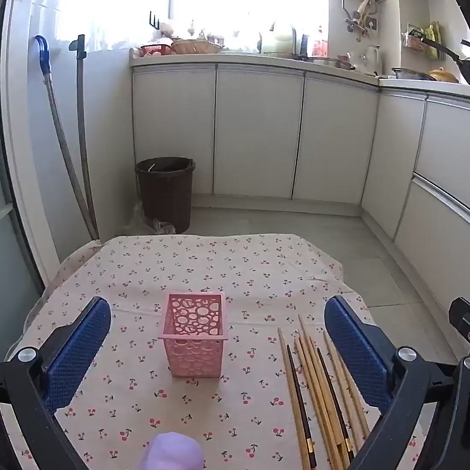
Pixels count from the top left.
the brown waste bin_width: 22.2 centimetres
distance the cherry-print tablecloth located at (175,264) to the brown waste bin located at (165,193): 56.1 centimetres
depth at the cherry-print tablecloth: 54.0 centimetres
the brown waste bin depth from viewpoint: 104.3 centimetres
